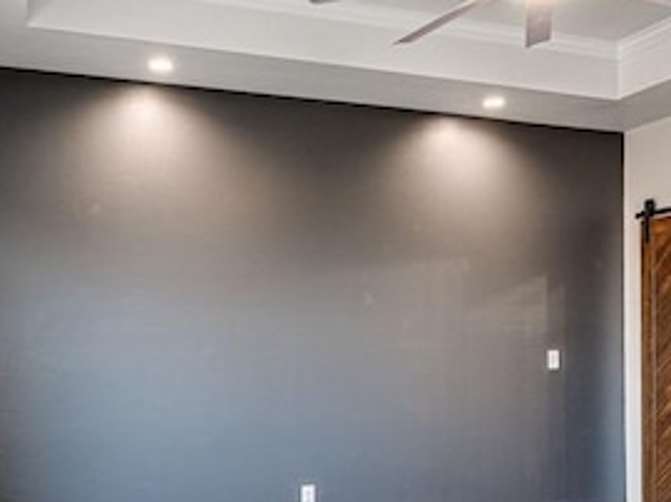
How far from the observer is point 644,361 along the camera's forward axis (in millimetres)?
5137

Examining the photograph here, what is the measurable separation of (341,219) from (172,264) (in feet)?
3.35

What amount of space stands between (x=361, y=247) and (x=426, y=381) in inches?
35.2

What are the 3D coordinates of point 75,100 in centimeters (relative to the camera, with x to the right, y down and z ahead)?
(-134, -76, 407)

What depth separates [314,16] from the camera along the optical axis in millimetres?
4013

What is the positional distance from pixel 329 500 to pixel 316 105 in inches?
88.9

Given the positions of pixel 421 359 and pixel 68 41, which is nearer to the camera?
pixel 68 41

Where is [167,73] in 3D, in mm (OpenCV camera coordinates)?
(-872, -897, 4108)

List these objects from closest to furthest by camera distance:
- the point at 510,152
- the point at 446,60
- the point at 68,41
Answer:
the point at 68,41, the point at 446,60, the point at 510,152

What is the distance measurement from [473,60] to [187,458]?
103 inches

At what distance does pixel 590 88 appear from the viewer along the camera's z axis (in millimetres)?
4663

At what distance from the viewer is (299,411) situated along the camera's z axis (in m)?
4.35

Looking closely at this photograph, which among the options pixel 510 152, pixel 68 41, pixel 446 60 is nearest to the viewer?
pixel 68 41

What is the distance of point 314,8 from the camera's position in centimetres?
398

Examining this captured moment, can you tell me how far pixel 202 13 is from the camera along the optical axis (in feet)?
12.4

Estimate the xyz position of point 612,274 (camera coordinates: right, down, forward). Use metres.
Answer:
(1.80, 0.18, 5.31)

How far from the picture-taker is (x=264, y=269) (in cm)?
436

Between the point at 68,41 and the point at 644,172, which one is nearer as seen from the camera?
the point at 68,41

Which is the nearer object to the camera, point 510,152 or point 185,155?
point 185,155

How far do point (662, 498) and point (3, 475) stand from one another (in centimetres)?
390

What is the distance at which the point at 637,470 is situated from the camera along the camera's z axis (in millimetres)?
5149

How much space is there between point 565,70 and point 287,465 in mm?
2691

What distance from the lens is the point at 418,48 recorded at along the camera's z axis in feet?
13.8
